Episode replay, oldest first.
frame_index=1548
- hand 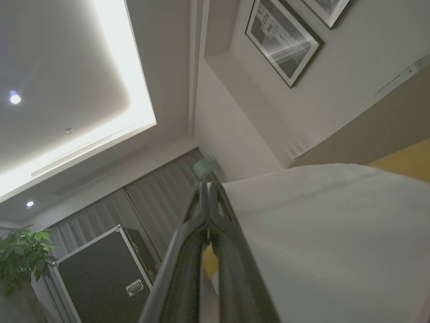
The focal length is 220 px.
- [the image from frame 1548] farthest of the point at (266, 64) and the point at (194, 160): the point at (194, 160)
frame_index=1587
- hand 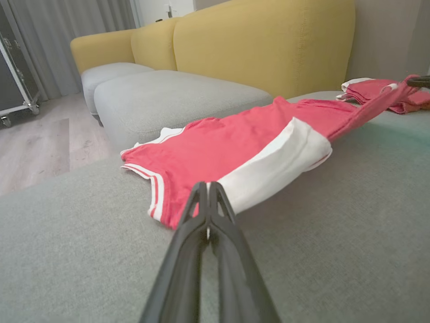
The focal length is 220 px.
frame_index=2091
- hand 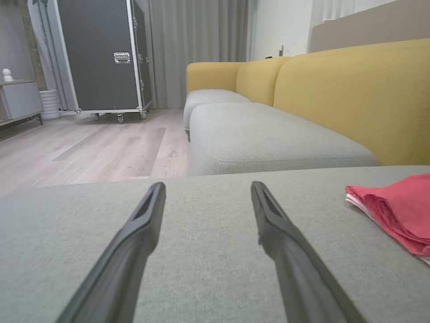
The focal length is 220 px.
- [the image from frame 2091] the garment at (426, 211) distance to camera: 0.24 metres
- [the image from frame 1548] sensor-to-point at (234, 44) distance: 2.00 metres
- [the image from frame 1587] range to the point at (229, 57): 1.04 metres
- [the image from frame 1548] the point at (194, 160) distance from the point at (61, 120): 1.97 metres
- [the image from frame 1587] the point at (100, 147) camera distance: 1.35 metres
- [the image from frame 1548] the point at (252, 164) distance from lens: 2.23 metres
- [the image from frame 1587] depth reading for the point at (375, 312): 0.16 metres
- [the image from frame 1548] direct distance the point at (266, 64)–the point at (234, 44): 0.43 metres
